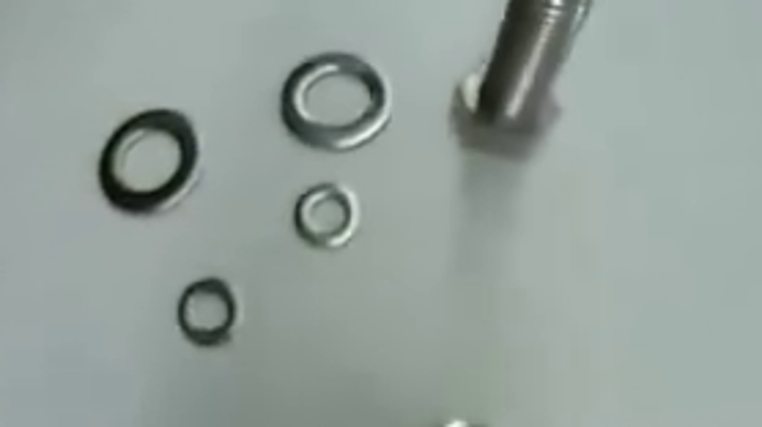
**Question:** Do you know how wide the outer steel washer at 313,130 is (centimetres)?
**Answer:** About 3 cm across.

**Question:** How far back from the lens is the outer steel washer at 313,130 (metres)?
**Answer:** Around 0.17 m.

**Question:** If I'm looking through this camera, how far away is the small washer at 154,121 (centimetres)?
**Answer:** Around 17 cm.

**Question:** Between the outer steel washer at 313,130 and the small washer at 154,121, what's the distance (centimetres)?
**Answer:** Best guess: 5 cm.

